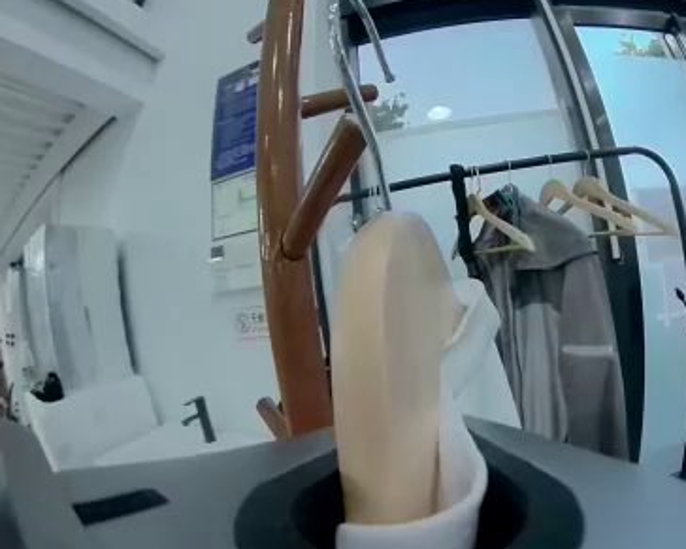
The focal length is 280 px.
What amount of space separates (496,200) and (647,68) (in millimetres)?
1218

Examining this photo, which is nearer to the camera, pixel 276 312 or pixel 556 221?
pixel 276 312

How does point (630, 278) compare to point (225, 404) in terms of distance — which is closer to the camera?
point (630, 278)

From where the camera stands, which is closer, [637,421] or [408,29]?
[637,421]

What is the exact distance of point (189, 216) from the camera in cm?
107.3

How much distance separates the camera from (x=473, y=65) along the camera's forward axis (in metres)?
0.983

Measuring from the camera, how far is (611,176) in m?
0.720

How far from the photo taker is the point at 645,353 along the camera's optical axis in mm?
690

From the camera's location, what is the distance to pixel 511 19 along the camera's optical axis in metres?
0.901

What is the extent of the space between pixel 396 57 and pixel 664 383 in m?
1.893

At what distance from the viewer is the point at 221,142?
1.005 metres

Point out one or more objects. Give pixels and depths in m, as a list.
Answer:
- pole [289, 155]: 0.183 m

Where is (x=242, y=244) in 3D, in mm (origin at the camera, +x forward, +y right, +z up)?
(959, -335, 97)

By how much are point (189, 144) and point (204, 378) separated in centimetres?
91.0

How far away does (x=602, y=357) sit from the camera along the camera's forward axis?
350 millimetres

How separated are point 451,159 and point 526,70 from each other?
56.1 centimetres

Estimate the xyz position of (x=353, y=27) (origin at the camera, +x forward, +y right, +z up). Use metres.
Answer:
(1.118, -0.019, 1.169)

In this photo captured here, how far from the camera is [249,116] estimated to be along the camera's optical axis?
0.954m
